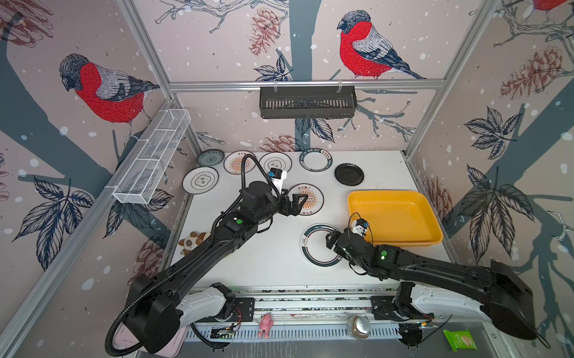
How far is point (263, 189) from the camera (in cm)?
58.8
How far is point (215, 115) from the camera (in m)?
1.08
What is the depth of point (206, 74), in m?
0.93
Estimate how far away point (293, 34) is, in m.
0.83
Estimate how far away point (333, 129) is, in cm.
116.6
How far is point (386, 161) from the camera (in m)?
1.19
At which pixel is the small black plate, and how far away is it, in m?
(349, 174), 1.124 m
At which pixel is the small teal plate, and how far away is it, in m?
(210, 157), 1.214 m
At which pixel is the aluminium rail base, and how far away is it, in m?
(297, 313), 0.734 m
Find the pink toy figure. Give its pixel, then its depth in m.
(266, 322), 0.695 m
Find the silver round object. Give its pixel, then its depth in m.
(359, 326), 0.624 m
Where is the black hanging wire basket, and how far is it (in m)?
(294, 102), 1.073 m
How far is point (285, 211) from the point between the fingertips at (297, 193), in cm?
10.7
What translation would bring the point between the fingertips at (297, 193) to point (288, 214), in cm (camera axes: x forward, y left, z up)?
-9.5, 2.9, -5.4
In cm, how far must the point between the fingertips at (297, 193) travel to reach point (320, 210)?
26.1
